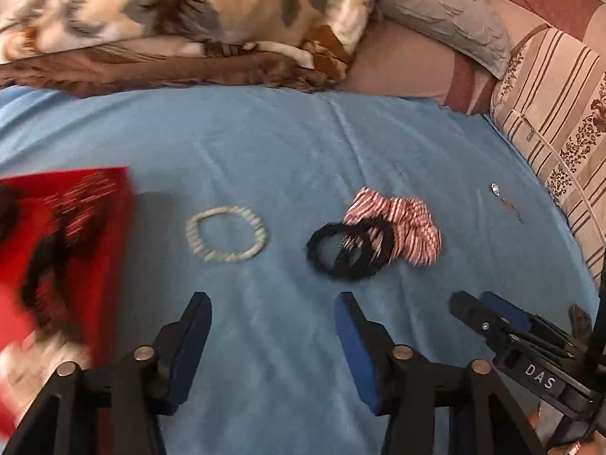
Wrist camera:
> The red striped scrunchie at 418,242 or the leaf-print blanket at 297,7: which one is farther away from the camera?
the leaf-print blanket
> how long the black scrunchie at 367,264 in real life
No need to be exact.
3 in
